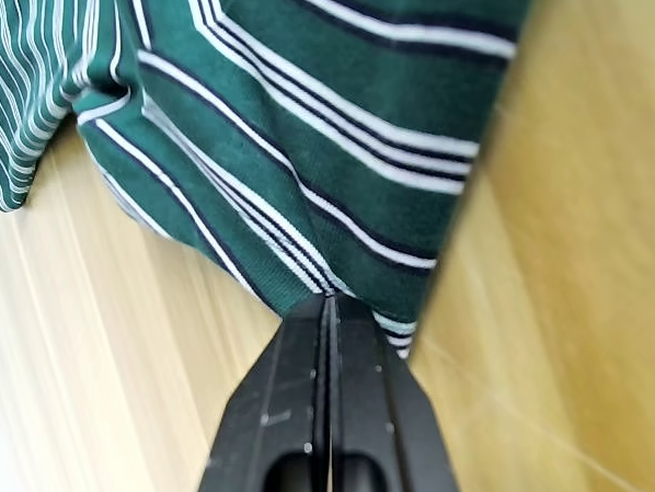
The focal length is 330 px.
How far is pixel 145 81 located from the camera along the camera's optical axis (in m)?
0.112

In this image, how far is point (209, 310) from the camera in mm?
134

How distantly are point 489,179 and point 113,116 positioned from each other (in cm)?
13.4

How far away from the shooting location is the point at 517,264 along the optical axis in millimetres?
79

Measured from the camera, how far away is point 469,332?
86 millimetres

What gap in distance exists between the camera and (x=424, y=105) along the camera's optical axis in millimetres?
74

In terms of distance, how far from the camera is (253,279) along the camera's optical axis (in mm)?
108

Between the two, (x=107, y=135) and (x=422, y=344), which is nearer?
(x=422, y=344)

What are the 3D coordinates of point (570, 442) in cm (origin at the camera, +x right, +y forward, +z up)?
(5.8, 7.6, -4.6)

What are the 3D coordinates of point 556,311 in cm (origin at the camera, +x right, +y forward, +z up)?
(5.2, 7.5, -1.5)

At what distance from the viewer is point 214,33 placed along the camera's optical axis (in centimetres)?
9.4

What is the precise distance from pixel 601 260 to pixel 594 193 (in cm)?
1.4

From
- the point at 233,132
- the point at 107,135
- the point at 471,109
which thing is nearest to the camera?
the point at 471,109

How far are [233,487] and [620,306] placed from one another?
8.1 centimetres

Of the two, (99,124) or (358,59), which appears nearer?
(358,59)

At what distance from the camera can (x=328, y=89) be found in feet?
0.270

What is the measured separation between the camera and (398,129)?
7.7 centimetres

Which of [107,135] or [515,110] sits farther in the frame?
[107,135]

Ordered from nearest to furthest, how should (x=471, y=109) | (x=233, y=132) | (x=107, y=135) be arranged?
(x=471, y=109), (x=233, y=132), (x=107, y=135)

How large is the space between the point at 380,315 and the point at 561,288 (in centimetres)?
4.1

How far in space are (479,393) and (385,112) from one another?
0.076 meters

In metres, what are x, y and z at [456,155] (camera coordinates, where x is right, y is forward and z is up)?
(0.029, 0.075, 0.020)
